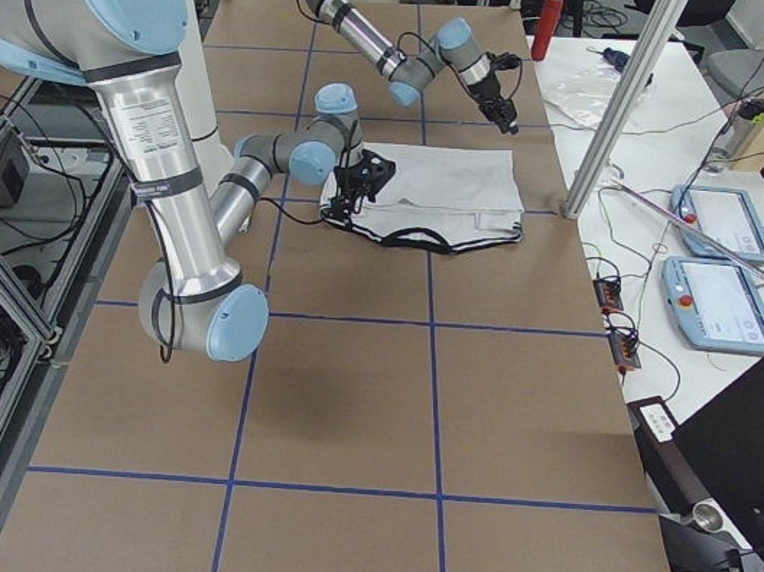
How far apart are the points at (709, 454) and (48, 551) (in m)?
1.186
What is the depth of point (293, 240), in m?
1.389
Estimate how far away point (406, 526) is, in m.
0.974
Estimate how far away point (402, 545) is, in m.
0.955
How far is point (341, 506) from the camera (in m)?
0.995
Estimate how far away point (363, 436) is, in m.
1.075
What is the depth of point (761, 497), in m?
0.860
